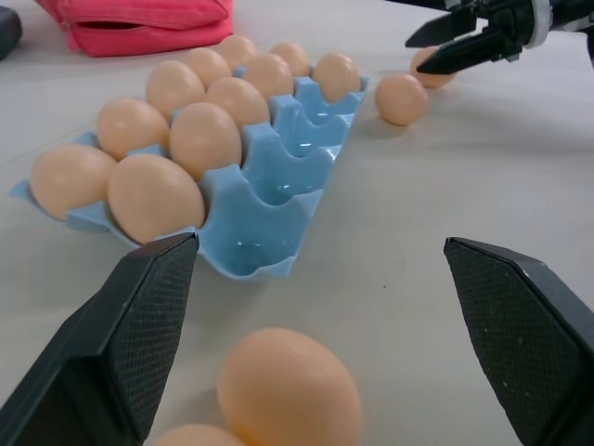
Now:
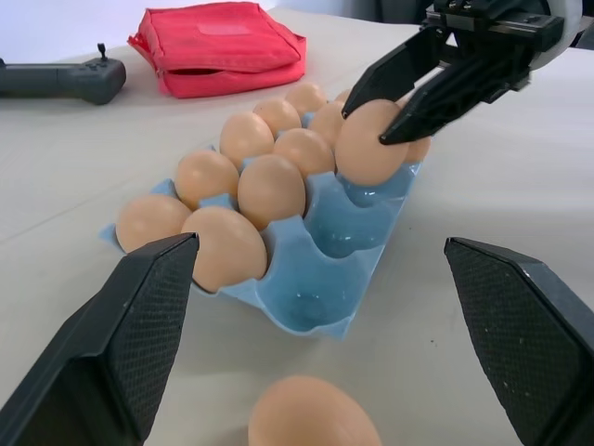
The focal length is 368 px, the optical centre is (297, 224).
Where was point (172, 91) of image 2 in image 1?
[83, 47]
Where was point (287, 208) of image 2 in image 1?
[223, 156]
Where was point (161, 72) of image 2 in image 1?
[67, 24]
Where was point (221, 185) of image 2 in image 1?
[149, 136]
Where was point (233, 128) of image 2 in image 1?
[159, 79]
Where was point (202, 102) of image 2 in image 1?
[121, 60]
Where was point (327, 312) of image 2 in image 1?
[270, 258]
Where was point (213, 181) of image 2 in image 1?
[140, 132]
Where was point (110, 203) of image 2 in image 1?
[19, 165]
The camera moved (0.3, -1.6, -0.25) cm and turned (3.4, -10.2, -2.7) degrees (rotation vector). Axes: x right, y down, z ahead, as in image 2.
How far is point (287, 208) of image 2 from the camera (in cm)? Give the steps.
Match in image 1: (223, 156)
Lens distortion: small
Without the rotation = (223, 156) rotated by (-3.4, 10.2, 2.7) degrees = (293, 178)
Shift in y = 178 - 208 = -30 px
Pixels from centre = 178 - 224 = -46 px
Depth = (focal length * move down - pixels from centre * move ahead) / shift = (368 * (-1.6) - (-46) * (-0.25)) / (-30) = (-588.8 - 11.5) / (-30) = -600.3 / (-30) = 20.0 cm
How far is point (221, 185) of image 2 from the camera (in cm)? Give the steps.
Match in image 1: (149, 136)
Lens distortion: small
Without the rotation = (149, 136) rotated by (-3.4, 10.2, 2.7) degrees = (225, 158)
Shift in y = 158 - 185 = -27 px
Pixels from centre = 158 - 224 = -66 px
Depth = (focal length * move down - pixels from centre * move ahead) / shift = (368 * (-1.6) - (-66) * (-0.25)) / (-27) = (-588.8 - 16.5) / (-27) = -605.3 / (-27) = 22.4 cm
